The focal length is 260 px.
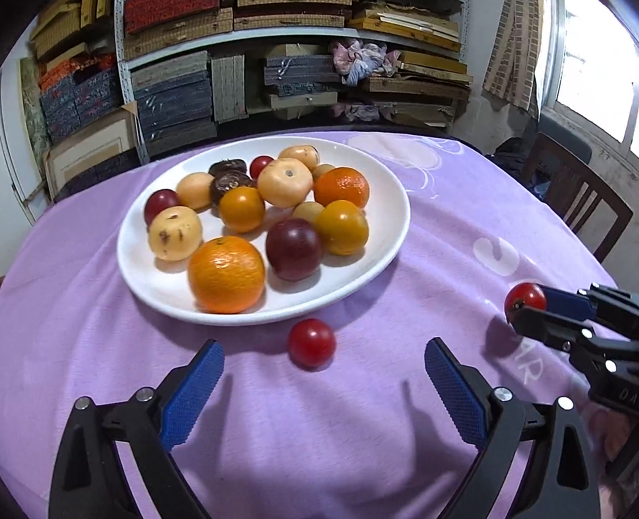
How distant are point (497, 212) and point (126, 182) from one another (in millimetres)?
557

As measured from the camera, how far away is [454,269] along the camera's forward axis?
0.636 ft

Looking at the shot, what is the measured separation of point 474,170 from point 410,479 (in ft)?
1.397

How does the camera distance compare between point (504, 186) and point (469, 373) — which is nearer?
point (469, 373)

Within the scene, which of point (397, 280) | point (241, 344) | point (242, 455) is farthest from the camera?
point (397, 280)

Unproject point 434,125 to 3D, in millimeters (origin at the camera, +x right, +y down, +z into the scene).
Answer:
(695, -822, 1292)

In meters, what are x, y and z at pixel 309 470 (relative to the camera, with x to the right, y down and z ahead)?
(-0.006, 0.108, 0.099)

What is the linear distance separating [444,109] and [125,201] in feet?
5.308

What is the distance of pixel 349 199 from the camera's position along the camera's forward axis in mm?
198

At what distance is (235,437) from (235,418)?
0.038ft

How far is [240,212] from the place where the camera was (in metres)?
0.187

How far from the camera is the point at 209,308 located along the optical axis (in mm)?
135

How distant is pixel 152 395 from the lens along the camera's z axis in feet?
0.208

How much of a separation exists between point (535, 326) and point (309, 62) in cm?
136.4

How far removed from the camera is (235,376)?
135 mm

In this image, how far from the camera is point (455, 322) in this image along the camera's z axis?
0.526 feet

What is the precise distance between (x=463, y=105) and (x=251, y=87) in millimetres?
1322

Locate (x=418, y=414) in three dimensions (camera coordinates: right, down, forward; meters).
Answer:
(0.056, 0.089, 0.119)

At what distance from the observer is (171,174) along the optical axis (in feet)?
0.799

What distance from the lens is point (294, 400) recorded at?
0.127m

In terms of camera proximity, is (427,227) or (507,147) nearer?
(427,227)

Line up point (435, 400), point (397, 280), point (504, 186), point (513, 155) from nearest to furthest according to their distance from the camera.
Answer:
point (435, 400) < point (397, 280) < point (504, 186) < point (513, 155)

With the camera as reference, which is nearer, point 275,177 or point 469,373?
point 469,373
